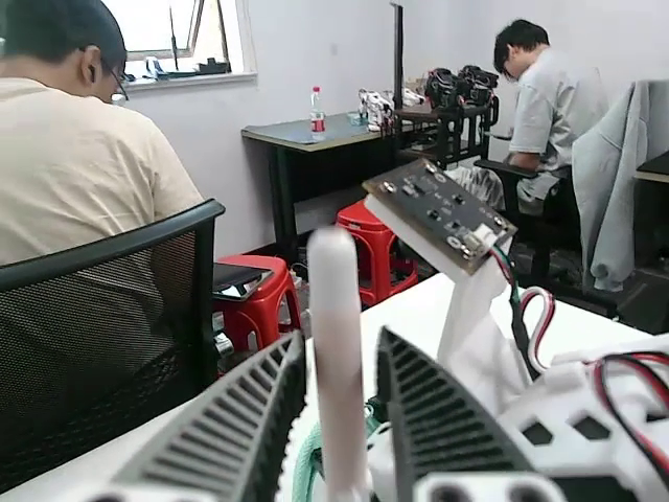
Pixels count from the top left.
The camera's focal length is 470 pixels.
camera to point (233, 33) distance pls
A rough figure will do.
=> About 231 centimetres.
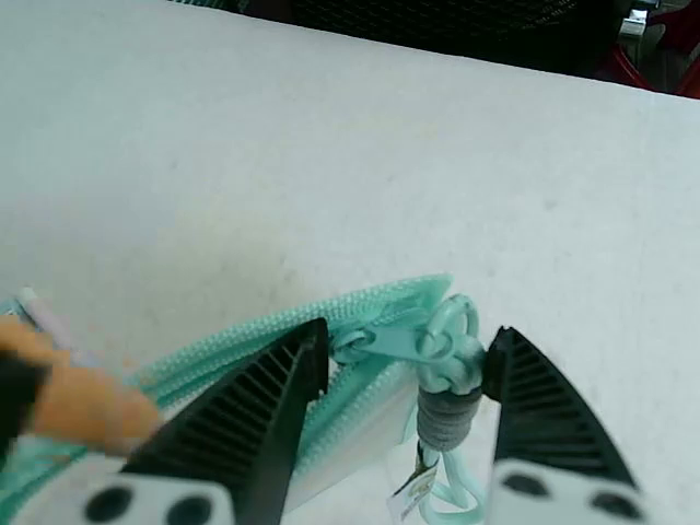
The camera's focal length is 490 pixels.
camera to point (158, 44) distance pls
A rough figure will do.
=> About 38 centimetres.
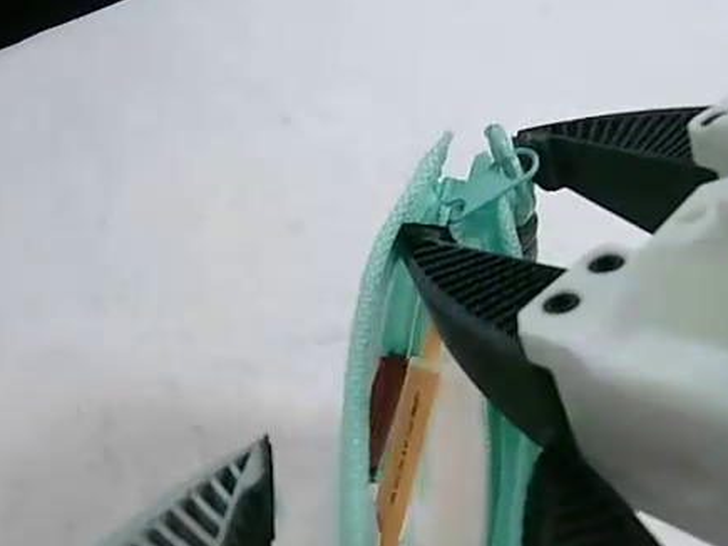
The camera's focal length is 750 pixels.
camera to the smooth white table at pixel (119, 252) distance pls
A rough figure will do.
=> About 40 centimetres.
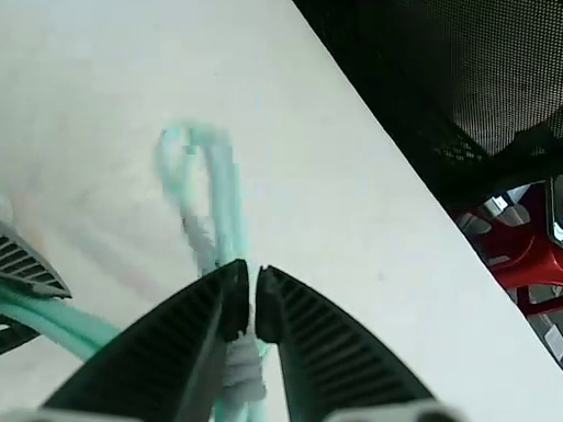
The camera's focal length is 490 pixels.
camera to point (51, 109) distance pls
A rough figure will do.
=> About 35 centimetres.
